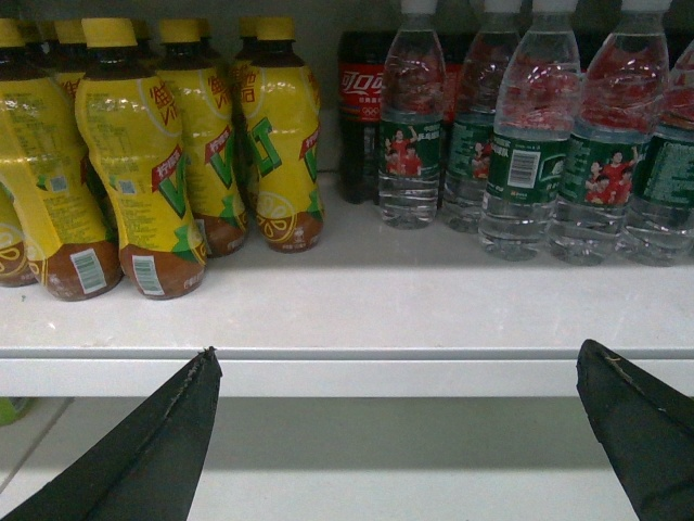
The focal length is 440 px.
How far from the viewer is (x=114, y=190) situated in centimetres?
31.1

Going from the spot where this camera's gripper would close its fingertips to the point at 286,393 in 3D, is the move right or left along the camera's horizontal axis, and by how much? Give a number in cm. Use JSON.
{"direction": "left", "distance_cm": 5.8}

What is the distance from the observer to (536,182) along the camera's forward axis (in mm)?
374

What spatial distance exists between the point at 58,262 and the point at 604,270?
46.7 cm

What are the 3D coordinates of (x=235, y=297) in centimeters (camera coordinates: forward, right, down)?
(36.6, -10.1, 2.4)

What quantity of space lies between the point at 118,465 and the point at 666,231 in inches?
17.90

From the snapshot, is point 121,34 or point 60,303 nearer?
point 121,34

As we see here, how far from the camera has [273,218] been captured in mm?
407

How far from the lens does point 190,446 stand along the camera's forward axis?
84 mm

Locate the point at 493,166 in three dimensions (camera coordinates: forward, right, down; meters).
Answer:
(0.391, 0.124, -0.093)

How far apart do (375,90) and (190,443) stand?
43.3 centimetres

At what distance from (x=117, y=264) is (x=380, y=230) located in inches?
10.07

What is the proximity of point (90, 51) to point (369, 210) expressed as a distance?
31.5cm

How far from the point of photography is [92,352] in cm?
31.3

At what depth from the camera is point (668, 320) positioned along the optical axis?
0.339 m

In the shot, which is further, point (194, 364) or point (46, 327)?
point (46, 327)

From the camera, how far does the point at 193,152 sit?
36.6 centimetres

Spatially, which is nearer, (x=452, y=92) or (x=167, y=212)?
(x=167, y=212)

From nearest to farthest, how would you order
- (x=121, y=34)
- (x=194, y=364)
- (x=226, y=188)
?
1. (x=194, y=364)
2. (x=121, y=34)
3. (x=226, y=188)

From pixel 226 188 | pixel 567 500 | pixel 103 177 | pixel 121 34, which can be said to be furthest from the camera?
pixel 567 500

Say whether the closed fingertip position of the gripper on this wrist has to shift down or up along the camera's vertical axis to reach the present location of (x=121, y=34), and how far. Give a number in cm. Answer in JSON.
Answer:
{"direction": "up", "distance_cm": 17.4}

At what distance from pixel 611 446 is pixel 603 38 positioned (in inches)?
15.47

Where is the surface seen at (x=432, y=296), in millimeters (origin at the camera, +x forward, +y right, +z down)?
(369, 64, 23)

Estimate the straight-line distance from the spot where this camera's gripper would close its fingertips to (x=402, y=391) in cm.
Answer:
22.4

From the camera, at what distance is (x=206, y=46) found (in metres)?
0.372

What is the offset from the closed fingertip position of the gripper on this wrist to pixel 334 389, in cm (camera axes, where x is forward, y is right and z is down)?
(21.2, -2.4, 6.3)

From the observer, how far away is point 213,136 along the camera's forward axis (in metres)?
0.366
